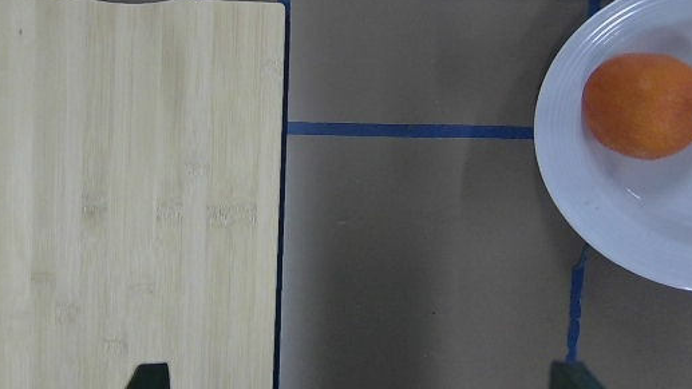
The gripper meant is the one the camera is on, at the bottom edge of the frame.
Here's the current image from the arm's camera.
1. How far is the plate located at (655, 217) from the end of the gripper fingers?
41.9 cm
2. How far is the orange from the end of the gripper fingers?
36.5 cm
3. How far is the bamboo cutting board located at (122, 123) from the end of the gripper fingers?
35.0 cm
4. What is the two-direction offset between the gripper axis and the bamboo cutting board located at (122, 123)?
left 15.3 cm, up 4.7 cm
